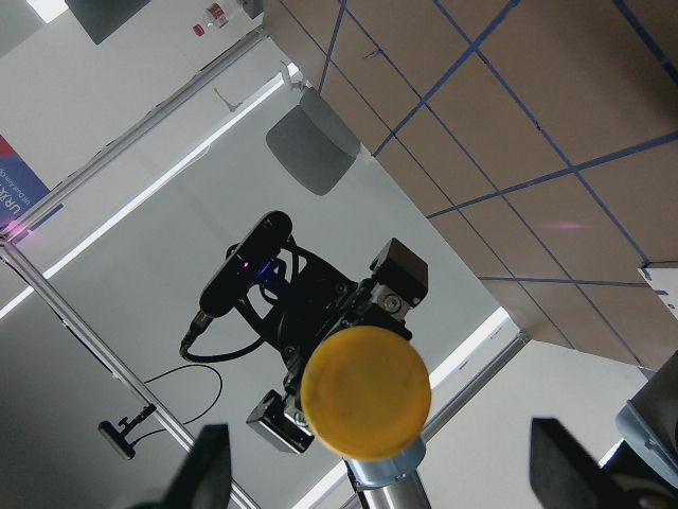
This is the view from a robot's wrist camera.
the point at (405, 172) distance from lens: 1.289 m.
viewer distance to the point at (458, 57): 0.768 m.
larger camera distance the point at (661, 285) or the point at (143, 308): The point at (143, 308).
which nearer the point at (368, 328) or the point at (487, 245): The point at (368, 328).
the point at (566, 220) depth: 0.854 m.
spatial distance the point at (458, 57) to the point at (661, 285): 0.469 m.
